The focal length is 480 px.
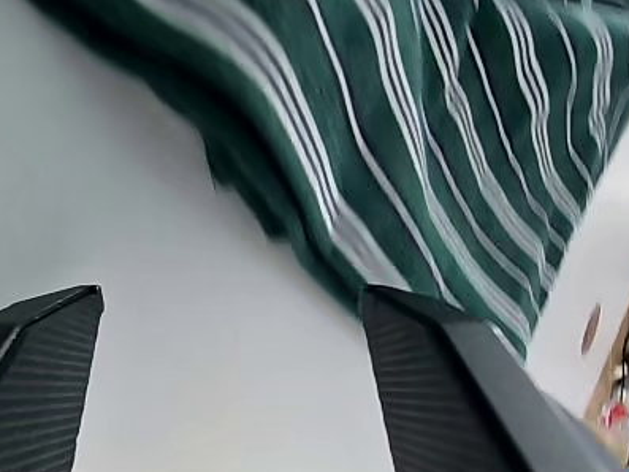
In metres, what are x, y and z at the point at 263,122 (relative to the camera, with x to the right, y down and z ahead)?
(-0.011, -0.025, 0.106)

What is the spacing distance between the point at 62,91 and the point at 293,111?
0.164ft

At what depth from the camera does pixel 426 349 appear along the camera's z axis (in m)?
0.07

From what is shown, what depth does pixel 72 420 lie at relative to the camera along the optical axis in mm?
82

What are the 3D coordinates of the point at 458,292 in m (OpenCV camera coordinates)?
(0.059, 0.024, 0.209)

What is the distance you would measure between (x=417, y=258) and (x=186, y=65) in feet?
0.33

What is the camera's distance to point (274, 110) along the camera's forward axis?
0.11 m

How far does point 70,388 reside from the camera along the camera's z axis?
3.19 inches

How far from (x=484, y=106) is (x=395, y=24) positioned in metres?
0.09

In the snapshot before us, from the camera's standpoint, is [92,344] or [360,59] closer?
[92,344]

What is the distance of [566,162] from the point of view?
0.27 metres

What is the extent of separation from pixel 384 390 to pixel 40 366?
61mm

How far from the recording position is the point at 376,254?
153mm

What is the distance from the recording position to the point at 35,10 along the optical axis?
89mm

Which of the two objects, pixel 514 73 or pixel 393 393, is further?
pixel 514 73

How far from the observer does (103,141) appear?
4.18 inches

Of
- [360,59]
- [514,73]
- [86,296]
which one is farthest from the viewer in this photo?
[514,73]

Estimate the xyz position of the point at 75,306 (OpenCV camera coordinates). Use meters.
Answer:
(-0.042, 0.012, 0.079)

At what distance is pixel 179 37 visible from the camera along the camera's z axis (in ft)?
0.31

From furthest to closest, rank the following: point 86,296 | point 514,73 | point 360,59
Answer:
1. point 514,73
2. point 360,59
3. point 86,296

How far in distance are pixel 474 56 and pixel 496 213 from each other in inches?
2.82
